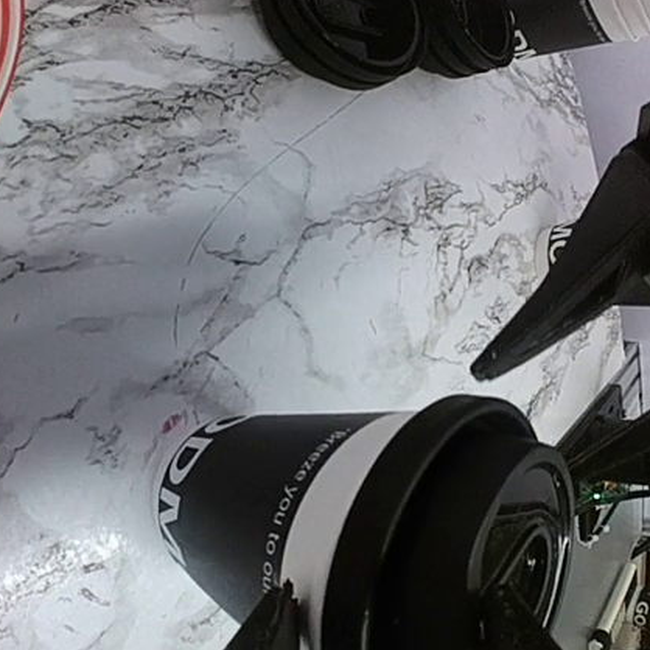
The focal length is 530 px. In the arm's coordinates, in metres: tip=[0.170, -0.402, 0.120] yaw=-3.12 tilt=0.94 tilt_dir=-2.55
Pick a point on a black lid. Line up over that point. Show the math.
Black lid: pixel (339, 13)
Spot straight below the gripper: (391, 611)
Error right in the image: about 0.079 m, after correcting for the viewing angle (in raw pixels, the point is left of the landing spot)
Error up in the image: about 0.213 m
Image right, in the arm's axes = (cos(yaw), sin(yaw)) = (cos(-3.12), sin(-3.12)) = (-1.000, -0.022)
Image up, in the arm's axes = (-sin(yaw), cos(yaw)) = (0.022, -1.000)
Move = error right * image right + error up * image up = 0.079 * (-1.000, -0.022) + 0.213 * (0.022, -1.000) = (-0.074, -0.215) m
Target = tip + move = (0.170, -0.402) + (-0.074, -0.215) = (0.096, -0.617) m
Distance to move = sqrt((-0.074)^2 + (-0.215)^2) = 0.227 m
Lined up before moving (within 0.02 m)? 0.227 >= 0.02, so no
